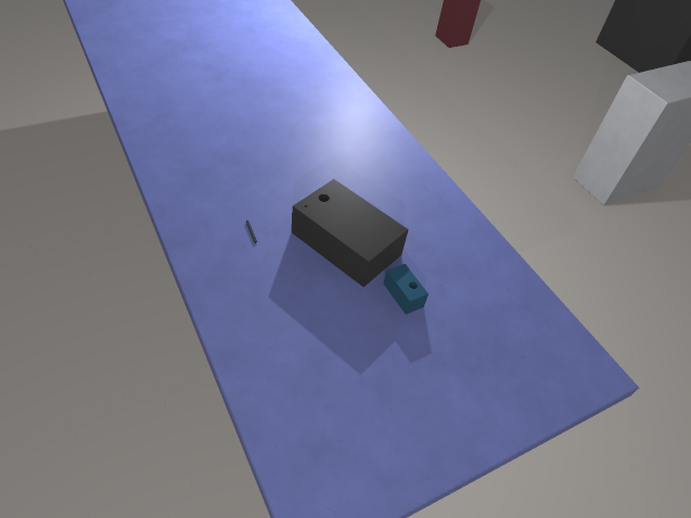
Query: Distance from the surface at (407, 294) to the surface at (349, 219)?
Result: 159 mm
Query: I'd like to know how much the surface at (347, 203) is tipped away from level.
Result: 0 deg
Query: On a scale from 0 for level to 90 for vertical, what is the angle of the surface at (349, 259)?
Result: 90 deg
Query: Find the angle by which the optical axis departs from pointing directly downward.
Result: 41 deg
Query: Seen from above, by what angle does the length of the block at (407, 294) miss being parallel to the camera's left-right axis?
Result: 61 deg
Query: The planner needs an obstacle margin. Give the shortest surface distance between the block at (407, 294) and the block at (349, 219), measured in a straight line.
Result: 18 mm
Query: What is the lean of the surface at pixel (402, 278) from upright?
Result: 89 deg
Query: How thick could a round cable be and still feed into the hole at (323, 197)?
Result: 19 mm
